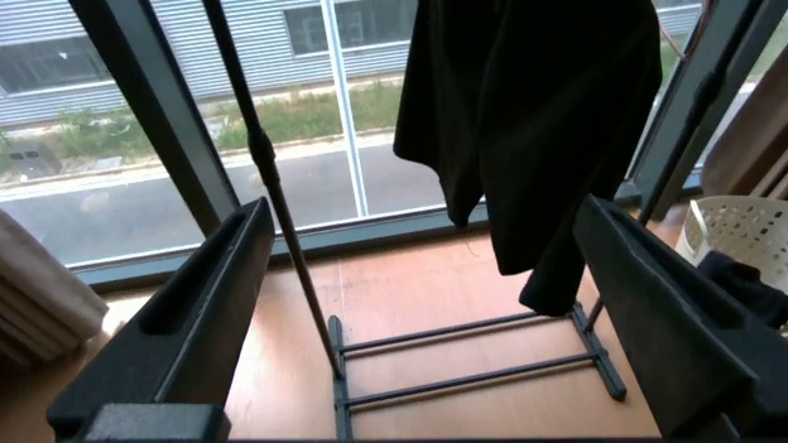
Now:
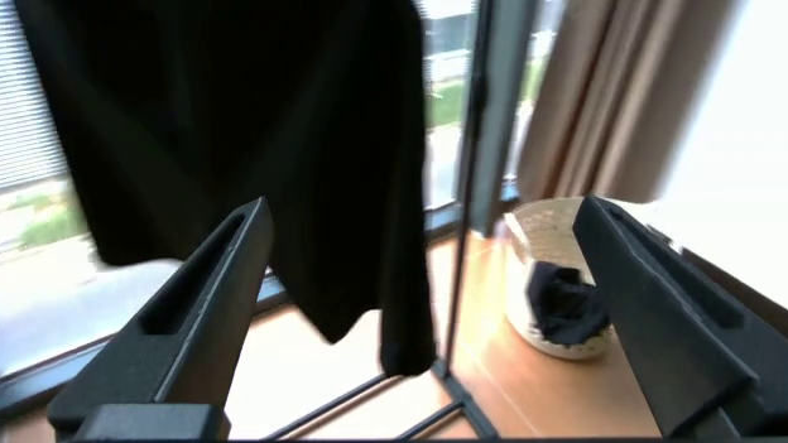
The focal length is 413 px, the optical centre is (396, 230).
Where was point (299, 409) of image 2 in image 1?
[447, 319]
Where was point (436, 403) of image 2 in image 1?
[571, 349]
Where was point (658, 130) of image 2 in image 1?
out of view
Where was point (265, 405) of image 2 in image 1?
[417, 308]
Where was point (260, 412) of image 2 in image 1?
[413, 312]
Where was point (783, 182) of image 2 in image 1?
out of view
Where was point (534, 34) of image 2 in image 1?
out of view
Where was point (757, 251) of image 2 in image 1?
out of view
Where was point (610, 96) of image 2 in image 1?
out of view
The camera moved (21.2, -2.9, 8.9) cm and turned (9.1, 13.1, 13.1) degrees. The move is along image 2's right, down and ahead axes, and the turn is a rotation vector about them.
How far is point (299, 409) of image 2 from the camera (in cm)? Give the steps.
In image 1: (447, 319)
Lens distortion: small
Corrected for the turn = (447, 319) rotated by (-9.1, -13.1, -13.1) degrees = (380, 386)
Disparity in x = 380 − 299 = 81 px
Pixels from centre = 380 − 396 = -16 px
Depth = (focal length × move right − pixels from centre × move ahead) / disparity = (413 × 21.2 − (-16) × 8.9) / 81 = (8755.6 − (-142.4)) / 81 = 8898 / 81 = 109.9 cm
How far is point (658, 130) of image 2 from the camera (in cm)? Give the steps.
In image 1: out of view, so can't triangulate
Estimated depth ≈ 117.3 cm
